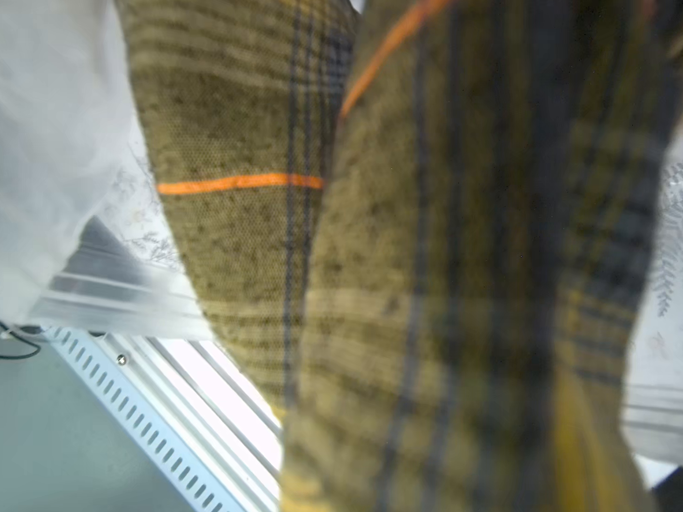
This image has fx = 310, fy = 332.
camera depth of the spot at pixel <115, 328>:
34 cm
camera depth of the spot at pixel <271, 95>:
9 cm
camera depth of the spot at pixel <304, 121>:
9 cm
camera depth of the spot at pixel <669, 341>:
20 cm
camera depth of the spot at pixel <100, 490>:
35 cm
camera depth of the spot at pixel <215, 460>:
31 cm
